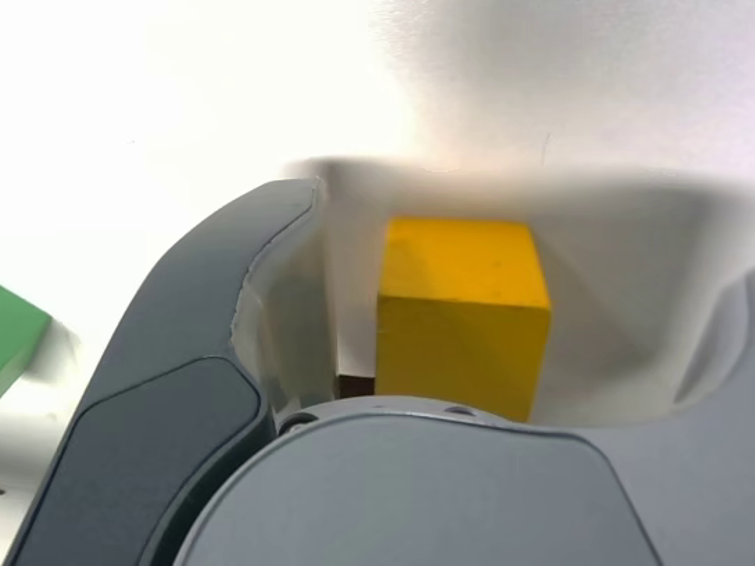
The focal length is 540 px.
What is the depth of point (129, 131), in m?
0.17
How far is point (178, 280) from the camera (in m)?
0.09
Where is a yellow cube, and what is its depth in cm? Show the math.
Location: (464, 294)
Endpoints: (377, 301), (549, 326)
Size in the image = √((549 - 377)² + (326 - 301)²) = 174 px
Actual size ≈ 4.0 cm
Distance from the camera = focal length · actual size / size in the image = 540 · 4.0 / 174 = 12.4 cm
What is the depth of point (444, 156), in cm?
15.1
